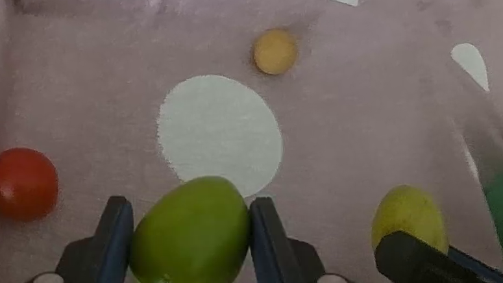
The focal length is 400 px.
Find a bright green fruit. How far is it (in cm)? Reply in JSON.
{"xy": [188, 251], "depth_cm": 9.9}
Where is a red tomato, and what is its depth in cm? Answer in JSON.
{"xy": [19, 178], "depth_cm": 13.3}
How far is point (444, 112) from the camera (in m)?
0.232
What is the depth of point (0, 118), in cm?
15.5
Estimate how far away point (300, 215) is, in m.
0.192
